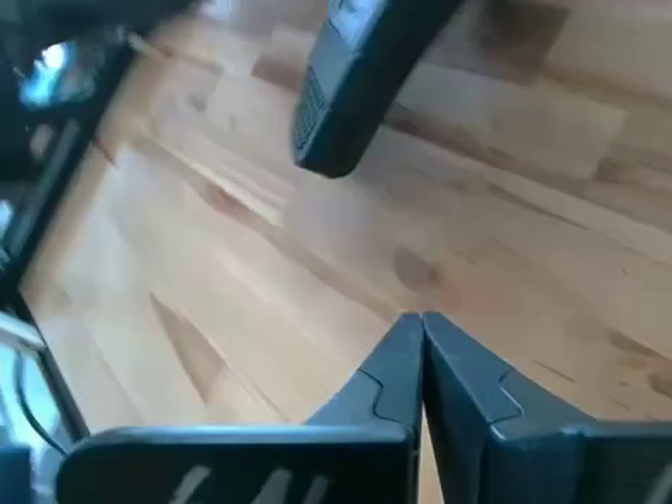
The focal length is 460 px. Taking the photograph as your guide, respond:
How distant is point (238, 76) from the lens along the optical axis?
1.269 ft

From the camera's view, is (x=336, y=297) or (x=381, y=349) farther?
(x=336, y=297)

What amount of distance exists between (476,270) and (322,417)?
170mm

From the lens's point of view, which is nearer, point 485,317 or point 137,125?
point 485,317

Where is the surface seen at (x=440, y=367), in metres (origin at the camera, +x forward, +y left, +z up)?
(0.079, -0.019, -0.021)

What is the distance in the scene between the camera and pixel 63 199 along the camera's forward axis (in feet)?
1.785

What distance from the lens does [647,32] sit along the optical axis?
0.191m

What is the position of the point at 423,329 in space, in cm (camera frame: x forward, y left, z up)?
(9.2, -1.8, -1.6)

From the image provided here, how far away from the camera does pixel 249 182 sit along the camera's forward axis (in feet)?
1.119

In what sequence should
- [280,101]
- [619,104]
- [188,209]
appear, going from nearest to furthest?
[619,104] → [280,101] → [188,209]

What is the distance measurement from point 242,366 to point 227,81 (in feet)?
0.790

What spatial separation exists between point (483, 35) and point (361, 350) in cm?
18.7

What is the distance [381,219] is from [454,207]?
0.045 m

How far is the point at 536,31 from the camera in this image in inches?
8.89

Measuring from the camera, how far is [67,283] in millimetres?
485

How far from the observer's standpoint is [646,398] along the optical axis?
0.525 ft

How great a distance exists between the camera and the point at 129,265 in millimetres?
418
